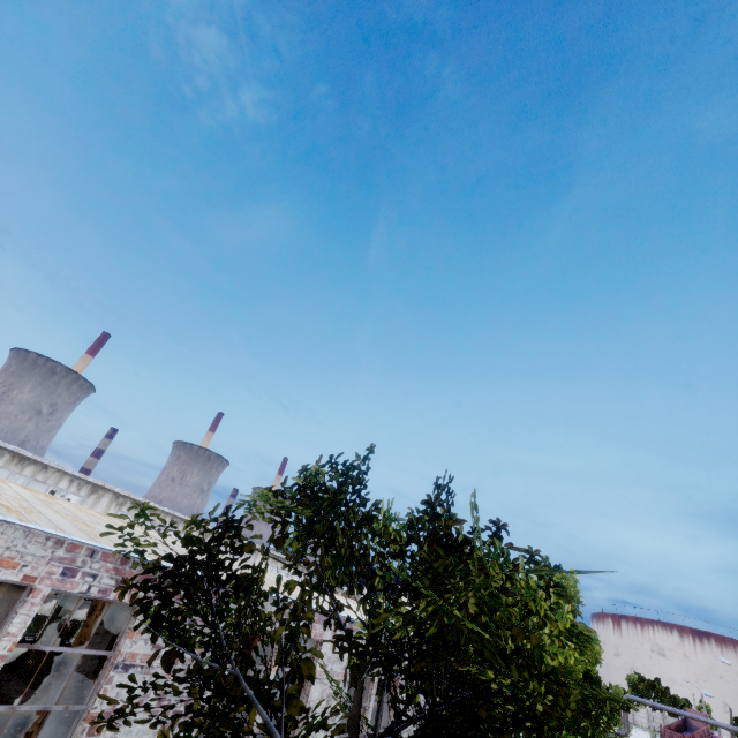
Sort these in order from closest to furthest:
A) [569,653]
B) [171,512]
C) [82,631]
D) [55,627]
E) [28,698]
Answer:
[569,653], [82,631], [28,698], [55,627], [171,512]

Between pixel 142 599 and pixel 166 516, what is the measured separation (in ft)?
100

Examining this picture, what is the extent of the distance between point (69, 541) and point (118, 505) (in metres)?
24.9

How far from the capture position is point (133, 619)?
7184 millimetres

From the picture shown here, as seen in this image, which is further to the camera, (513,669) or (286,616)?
(286,616)

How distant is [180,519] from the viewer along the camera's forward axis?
30.3 metres

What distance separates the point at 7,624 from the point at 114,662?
2.01m

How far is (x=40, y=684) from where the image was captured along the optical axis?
13.5 metres

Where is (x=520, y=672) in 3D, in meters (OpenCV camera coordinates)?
(1.75, 3.51, 4.26)

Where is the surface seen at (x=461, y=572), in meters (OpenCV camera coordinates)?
(1.04, 2.29, 4.15)

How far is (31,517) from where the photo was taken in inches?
260

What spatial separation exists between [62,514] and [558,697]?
32.5ft

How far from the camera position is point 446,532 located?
186 inches

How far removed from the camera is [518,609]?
15.2 feet

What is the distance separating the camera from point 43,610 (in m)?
22.7

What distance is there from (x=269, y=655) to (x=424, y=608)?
8.88 m

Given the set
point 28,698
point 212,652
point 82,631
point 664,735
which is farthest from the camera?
point 664,735

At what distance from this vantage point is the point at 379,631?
4.03 meters

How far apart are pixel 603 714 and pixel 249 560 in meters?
31.9

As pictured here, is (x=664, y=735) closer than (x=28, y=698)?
No

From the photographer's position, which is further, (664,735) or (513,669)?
(664,735)

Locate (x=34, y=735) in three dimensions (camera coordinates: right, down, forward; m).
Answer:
(-7.26, 7.93, 8.00)

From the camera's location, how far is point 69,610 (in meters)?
23.7
